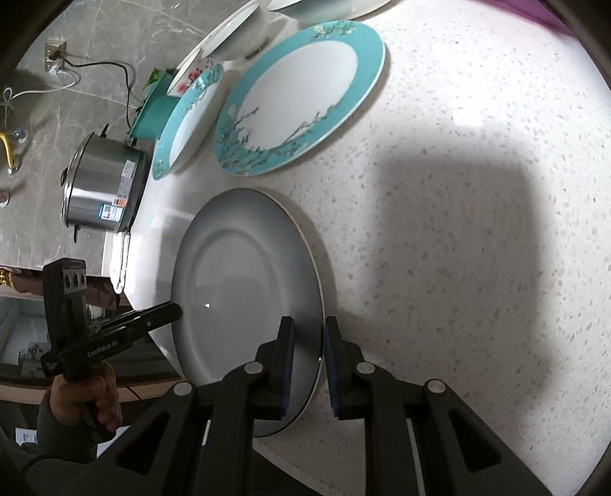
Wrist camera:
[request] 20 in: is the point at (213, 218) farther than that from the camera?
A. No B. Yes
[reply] A.
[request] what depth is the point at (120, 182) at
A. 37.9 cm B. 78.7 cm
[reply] A.
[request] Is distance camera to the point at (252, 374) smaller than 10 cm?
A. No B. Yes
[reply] B.
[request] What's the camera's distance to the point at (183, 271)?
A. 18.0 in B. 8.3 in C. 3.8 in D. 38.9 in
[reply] B.
